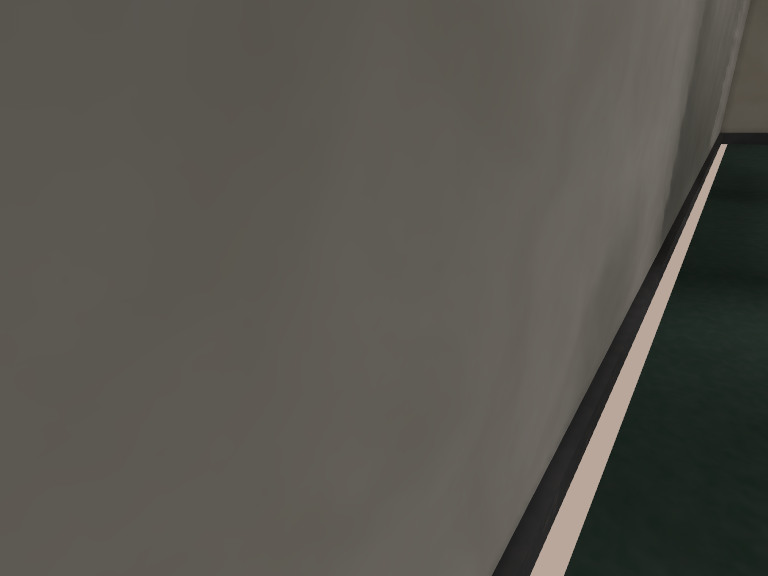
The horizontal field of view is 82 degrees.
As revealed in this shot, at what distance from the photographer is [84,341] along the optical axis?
0.653 feet

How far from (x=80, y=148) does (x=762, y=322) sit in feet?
7.634

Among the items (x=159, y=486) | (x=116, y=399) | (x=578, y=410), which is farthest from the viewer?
(x=578, y=410)

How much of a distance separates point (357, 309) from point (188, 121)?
18.5cm

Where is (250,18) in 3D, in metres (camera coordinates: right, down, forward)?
(-0.070, -0.141, 0.231)

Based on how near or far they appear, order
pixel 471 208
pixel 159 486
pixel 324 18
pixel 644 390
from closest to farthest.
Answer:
pixel 159 486, pixel 324 18, pixel 471 208, pixel 644 390

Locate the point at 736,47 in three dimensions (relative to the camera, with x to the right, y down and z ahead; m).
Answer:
(3.422, -2.335, 4.300)

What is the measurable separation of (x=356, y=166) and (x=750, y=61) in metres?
6.517

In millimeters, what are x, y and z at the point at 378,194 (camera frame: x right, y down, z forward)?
(-4, -73, 346)

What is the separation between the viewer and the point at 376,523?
1.480 ft

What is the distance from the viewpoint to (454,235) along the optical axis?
18.09 inches

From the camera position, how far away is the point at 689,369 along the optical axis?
157.0 cm

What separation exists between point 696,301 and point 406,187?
213.5 centimetres

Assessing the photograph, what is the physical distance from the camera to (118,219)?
20.0 centimetres

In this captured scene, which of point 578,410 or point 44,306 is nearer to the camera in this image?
point 44,306

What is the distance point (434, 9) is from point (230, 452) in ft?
1.189

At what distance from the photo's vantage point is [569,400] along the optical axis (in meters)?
1.144

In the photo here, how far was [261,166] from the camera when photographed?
255 millimetres

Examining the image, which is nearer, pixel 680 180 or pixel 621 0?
pixel 621 0

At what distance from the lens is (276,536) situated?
33.1 cm

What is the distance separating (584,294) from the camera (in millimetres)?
1027

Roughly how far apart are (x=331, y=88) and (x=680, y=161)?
8.112ft

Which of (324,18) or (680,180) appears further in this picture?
(680,180)
